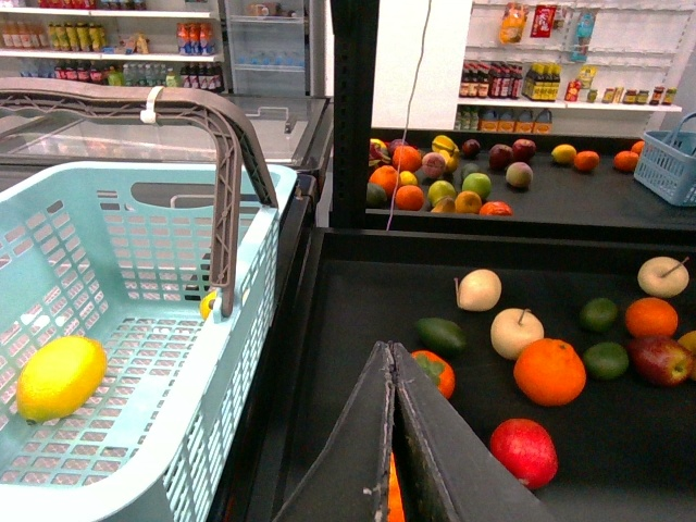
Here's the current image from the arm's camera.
At which pixel can you see a pale-blue basket, and how far away, in m? (163, 228), 0.499m
Find a lemon and give the pixel. (60, 377)
